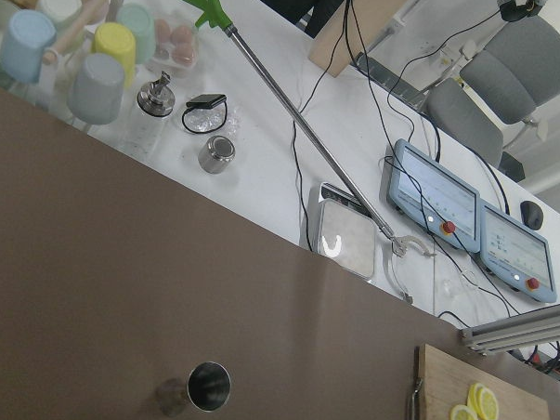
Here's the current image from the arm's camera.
depth order point (x=392, y=105) vs point (x=73, y=387) - farther: point (x=392, y=105)
point (x=325, y=399) observed depth (cm): 62.9
point (x=155, y=318) distance from viewpoint (cm): 55.6
shallower of point (x=106, y=327) and point (x=357, y=245): point (x=106, y=327)
depth reading for point (x=10, y=273) (cm): 49.4
